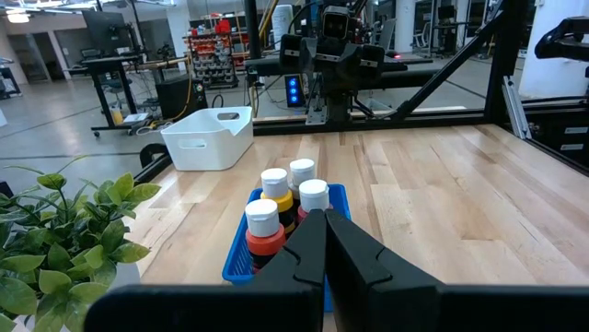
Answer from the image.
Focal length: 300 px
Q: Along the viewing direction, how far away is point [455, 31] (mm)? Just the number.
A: 4271
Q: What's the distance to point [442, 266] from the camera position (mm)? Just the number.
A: 304
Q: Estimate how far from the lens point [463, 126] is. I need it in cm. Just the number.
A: 69.0
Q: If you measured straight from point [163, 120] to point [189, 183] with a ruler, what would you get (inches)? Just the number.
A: 172.8
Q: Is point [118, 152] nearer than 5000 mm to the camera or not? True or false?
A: True
